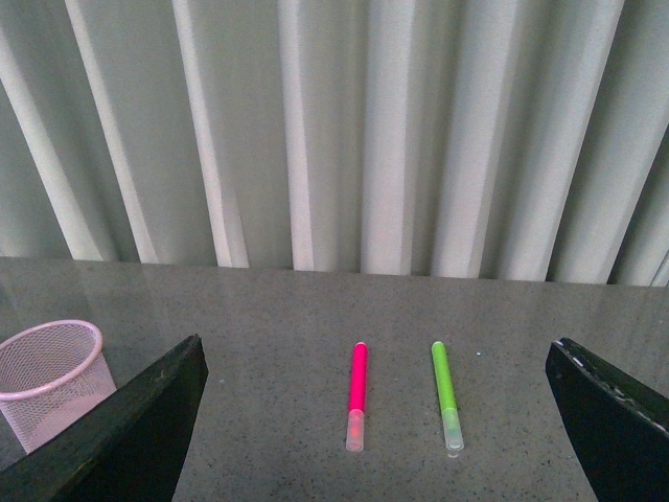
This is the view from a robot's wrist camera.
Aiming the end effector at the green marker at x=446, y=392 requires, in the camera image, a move down.
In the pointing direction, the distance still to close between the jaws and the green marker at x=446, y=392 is 8.7 inches.
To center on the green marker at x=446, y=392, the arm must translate right.
